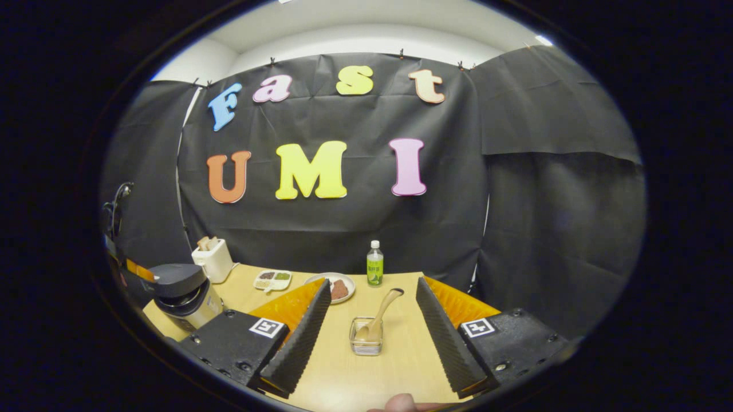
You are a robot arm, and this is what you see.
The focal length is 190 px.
How much further from the camera does pixel (425, 206) appear to be than pixel (250, 285)? Report lengths in cm. A rough figure will do. Reply in plain English. Depth-wise, pixel (425, 206) exceeds pixel (250, 285) by 32 centimetres.
distance camera pixel (358, 145)
Report lengths in cm. A rough figure will do. Reply in plain English. The estimated depth of pixel (358, 145) from the camera is 86 centimetres.
Is it the holder located at (367, 347) or pixel (441, 86) that's closer to the camera? Reply in plain English. Between pixel (441, 86) and the holder located at (367, 347), the nearer to the camera turns out to be the holder located at (367, 347).
Estimate the distance between the camera and pixel (488, 300). Report lengths in cm. A rough figure will do. Reply in plain English. The camera sees pixel (488, 300) at a depth of 79 centimetres.
What distance separates pixel (276, 286) from the camera? Report lengths in cm. A rough figure will do. Reply in plain English. The camera is separated from pixel (276, 286) by 60 centimetres.
What distance is pixel (316, 228) from the camera at? Report lengths in cm. A rough figure will do. Reply in plain English. From the viewpoint of this photo, pixel (316, 228) is 88 centimetres away.
